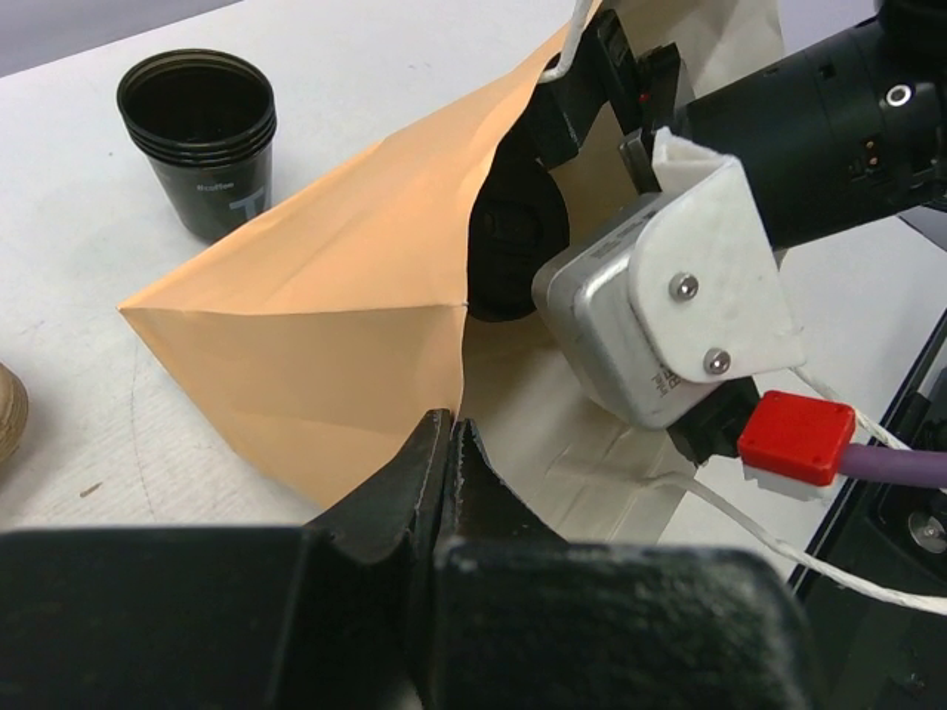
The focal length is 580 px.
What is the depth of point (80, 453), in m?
0.344
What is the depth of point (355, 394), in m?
0.176
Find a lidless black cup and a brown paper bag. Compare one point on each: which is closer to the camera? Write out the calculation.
Lidless black cup: pixel (199, 107), depth ~ 39.3 cm
Brown paper bag: pixel (311, 332), depth ~ 17.0 cm
Compare the depths: 17.0 < 39.3
Closer: brown paper bag
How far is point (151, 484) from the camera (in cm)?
34.4
